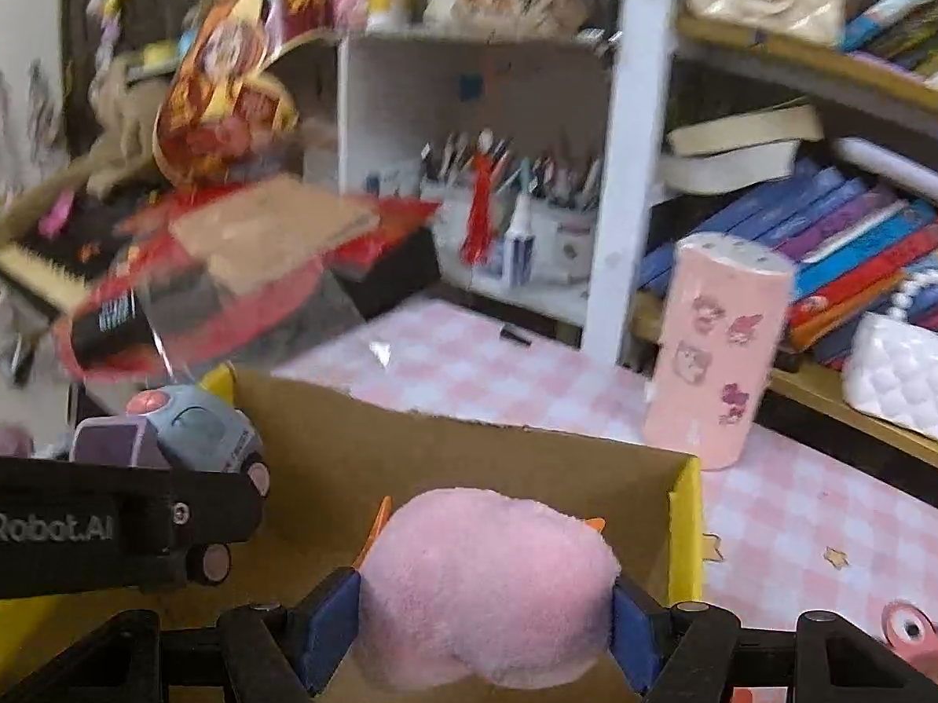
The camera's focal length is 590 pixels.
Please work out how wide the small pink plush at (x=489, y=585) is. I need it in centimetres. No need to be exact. Approx. 5 cm.
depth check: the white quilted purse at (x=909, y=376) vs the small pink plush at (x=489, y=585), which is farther The white quilted purse.
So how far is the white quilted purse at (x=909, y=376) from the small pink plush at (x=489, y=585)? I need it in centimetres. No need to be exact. Approx. 47 cm.
